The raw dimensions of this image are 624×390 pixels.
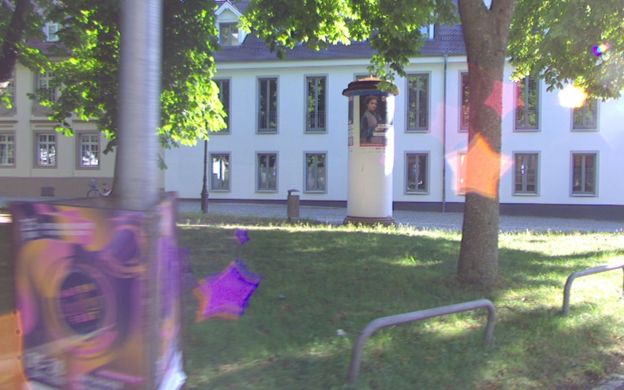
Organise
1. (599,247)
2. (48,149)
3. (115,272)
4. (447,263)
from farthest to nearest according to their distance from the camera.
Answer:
(48,149), (599,247), (447,263), (115,272)

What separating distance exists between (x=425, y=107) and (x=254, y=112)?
27.9 feet

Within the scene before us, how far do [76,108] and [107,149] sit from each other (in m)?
2.63

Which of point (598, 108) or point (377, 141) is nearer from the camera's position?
point (377, 141)

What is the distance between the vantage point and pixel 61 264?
587 cm

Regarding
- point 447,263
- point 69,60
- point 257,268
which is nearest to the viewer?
point 257,268

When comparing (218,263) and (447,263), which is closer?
(218,263)

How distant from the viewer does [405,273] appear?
7.00 metres

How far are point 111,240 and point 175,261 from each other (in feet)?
4.90

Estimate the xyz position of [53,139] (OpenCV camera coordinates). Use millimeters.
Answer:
(-14219, -2907, 29687)

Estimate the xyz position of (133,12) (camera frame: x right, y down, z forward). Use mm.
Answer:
(-739, -726, 2233)

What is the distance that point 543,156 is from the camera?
24.8 m

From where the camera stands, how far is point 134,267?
608 centimetres

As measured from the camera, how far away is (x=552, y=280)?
7.04m

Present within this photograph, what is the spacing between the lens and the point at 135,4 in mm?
2223

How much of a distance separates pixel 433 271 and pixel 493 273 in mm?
893

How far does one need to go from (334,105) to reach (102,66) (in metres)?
14.5

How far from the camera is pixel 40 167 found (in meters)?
29.7

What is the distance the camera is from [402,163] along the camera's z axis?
26039 millimetres

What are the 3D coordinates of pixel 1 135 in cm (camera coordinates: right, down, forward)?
(-1746, -321, 3040)

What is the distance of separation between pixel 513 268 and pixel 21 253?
643cm

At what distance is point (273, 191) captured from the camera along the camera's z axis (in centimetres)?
2724

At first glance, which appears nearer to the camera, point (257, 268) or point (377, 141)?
point (257, 268)
